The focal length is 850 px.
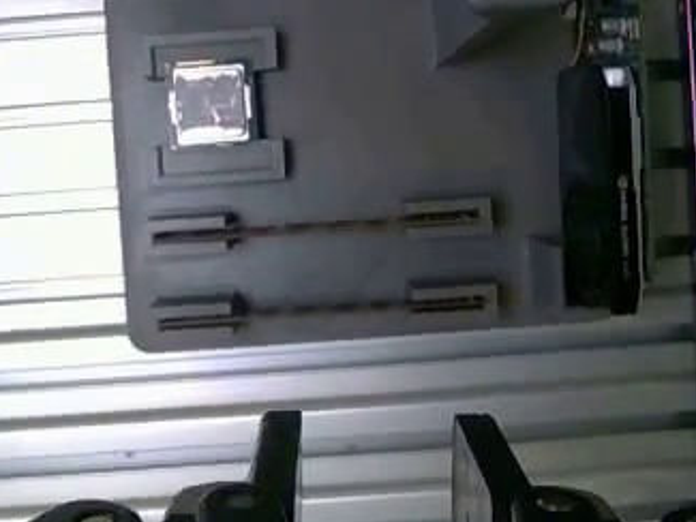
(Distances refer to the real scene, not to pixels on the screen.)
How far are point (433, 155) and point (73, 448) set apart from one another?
8.19 inches

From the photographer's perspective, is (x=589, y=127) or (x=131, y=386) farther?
(x=131, y=386)

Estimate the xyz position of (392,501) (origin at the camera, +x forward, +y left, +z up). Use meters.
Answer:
(0.393, -0.020, -0.107)

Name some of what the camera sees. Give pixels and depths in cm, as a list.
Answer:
- small square processor chip [215,105]: 35.1 cm
- gray holder tray [341,41]: 36.0 cm
- slatted table [22,364]: 38.1 cm
- expansion card [602,129]: 30.0 cm
- ram [320,225]: 36.9 cm

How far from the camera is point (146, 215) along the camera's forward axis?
36.5cm

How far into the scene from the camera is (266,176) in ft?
1.171

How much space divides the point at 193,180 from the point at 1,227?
3.66 inches

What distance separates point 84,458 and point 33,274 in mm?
86

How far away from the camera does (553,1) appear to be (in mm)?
229

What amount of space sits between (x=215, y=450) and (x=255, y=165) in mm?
130

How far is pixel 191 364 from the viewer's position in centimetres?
38.3

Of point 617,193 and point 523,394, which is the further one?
point 523,394

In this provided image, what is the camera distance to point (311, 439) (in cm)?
38.9

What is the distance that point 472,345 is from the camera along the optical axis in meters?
0.385

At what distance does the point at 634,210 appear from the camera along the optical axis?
30.0cm

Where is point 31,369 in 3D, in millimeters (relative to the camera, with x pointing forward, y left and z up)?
(382, 143, -48)

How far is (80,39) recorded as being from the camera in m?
0.363
